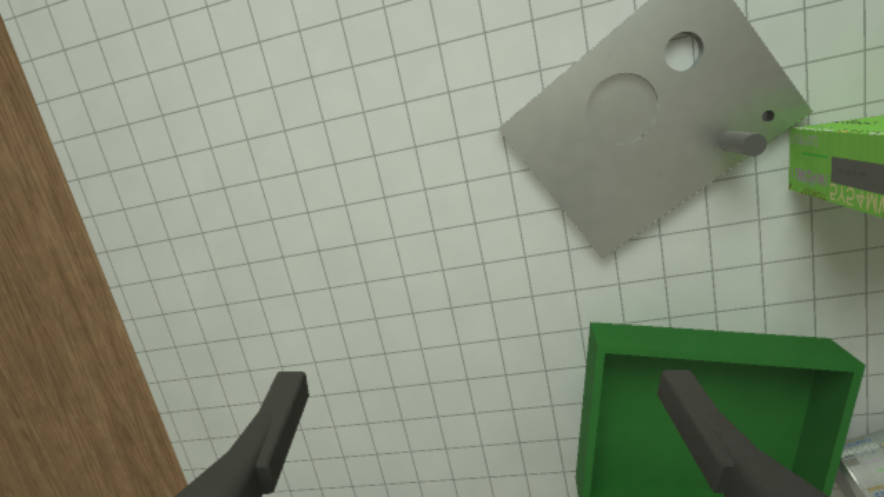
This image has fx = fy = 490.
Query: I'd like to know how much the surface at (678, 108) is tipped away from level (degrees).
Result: 0
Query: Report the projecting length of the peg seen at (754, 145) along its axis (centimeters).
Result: 4.2
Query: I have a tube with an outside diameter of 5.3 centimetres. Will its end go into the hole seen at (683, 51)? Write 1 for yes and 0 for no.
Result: 0
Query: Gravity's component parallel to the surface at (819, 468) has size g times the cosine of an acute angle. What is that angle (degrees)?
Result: 0
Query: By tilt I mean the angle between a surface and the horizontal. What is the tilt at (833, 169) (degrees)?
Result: 90
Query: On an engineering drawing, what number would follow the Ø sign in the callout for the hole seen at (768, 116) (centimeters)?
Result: 0.8
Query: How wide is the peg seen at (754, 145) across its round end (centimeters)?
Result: 1.5
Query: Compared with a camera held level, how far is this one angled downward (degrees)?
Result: 72
